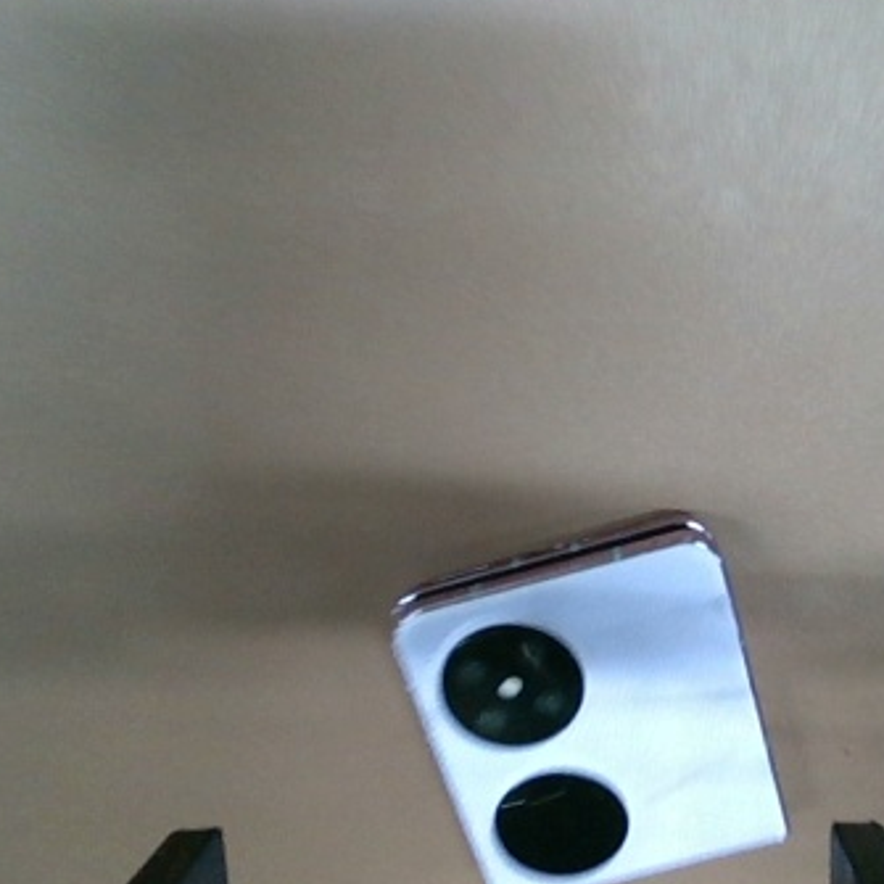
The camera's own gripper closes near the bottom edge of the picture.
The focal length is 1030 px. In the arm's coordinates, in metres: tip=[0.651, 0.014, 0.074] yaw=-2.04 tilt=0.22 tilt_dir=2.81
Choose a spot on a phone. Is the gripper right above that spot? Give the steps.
Phone: at (587, 740)
Spot straight below the gripper: (535, 646)
Offset right in the picture ≈ 0.011 m
Offset up in the picture ≈ -0.025 m
Picture right, in the arm's axes = (cos(yaw), sin(yaw)) = (cos(-2.04), sin(-2.04)) = (-0.452, -0.892)
Picture up, in the arm's axes = (-sin(yaw), cos(yaw)) = (0.892, -0.452)
Move = offset right × picture right + offset up × picture up = 0.011 × (-0.452, -0.892) + (-0.025) × (0.892, -0.452) = (-0.027, 0.001) m
Goal = tip + move = (0.651, 0.014) + (-0.027, 0.001) = (0.624, 0.015) m
Length of the move = √((-0.027)² + 0.001²) = 0.027 m
Lined up (within 0.02 m)? 0.027 ≥ 0.02, so no
